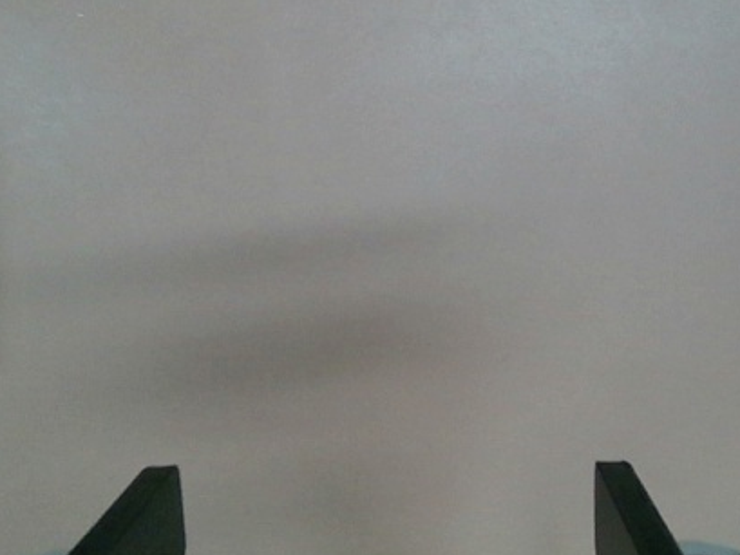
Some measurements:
- So how far is the surface at (440, 6) from the surface at (40, 235) (cm)? Number only.
= 41.5
- Looking at this photo, is the surface at (692, 96) or the surface at (40, 235) farther from where the picture was taken?
= surface at (40, 235)
- What depth does the camera see the surface at (538, 187) at (cm)? Number only.
= 59.9
- Which one is deeper in the image, the surface at (308, 507) or the surface at (440, 6)?
= surface at (308, 507)
- what is distance of the surface at (646, 315) to the camera
(Unit: cm) Number only.
= 61.4
- How far away from the viewer does the surface at (111, 302) sit (cm)? Number only.
= 67.0
- What's the distance between the surface at (308, 507) and the surface at (646, 315) (cm)? Number only.
= 36.6
